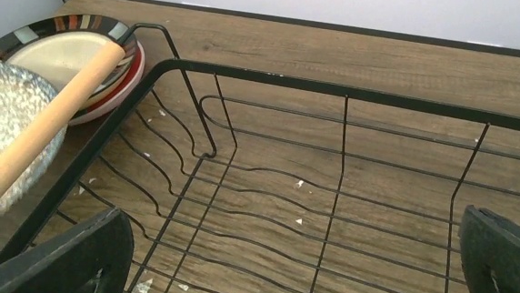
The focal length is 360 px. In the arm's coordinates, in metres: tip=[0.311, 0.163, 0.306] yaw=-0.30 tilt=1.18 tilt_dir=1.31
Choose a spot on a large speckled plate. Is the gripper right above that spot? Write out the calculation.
Large speckled plate: at (25, 93)
Spot straight below the gripper: below the picture
Error right in the picture: about -0.316 m
Error up in the picture: about 0.230 m
Picture right, in the arm's axes = (cos(yaw), sin(yaw)) = (cos(-0.30), sin(-0.30)) = (0.955, -0.296)
Picture up, in the arm's axes = (-sin(yaw), cos(yaw)) = (0.296, 0.955)
Move = error right * picture right + error up * picture up = -0.316 * (0.955, -0.296) + 0.230 * (0.296, 0.955) = (-0.234, 0.313) m
Target = tip + move = (0.311, 0.163) + (-0.234, 0.313) = (0.077, 0.476) m
Length of the move = sqrt((-0.234)^2 + 0.313^2) = 0.391 m
Lined up (within 0.02 m)? 0.391 >= 0.02, so no
